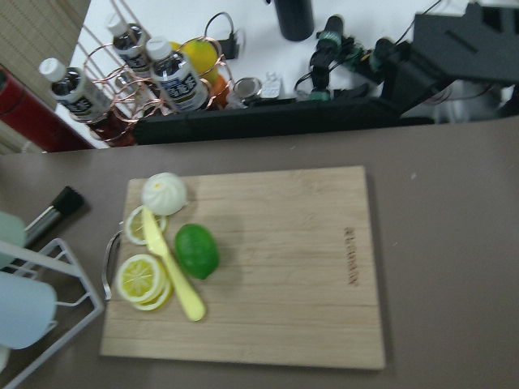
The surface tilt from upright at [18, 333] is 22 degrees.
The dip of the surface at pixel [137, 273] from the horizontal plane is 2 degrees.
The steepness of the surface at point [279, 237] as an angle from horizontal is 1 degree.
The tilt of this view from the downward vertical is 28 degrees.
